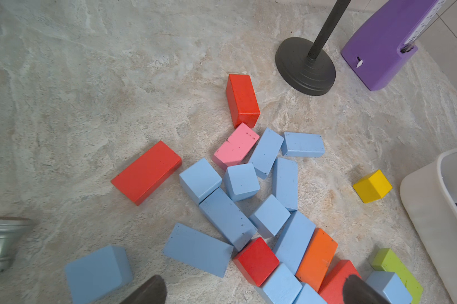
Query: Someone wants to drag the blue cube near (x=200, y=180) to the blue block near (x=98, y=273). Do they drag it right or left in the picture?
Result: left
Query: Would the gripper's fingertips stop short of the blue block near (x=98, y=273) on a forward move of 0.012 m?
Result: Yes
Query: The blue cube near (x=200, y=180) is the goal: which vertical direction on screen gets the blue block near (x=98, y=273) there?
Result: up
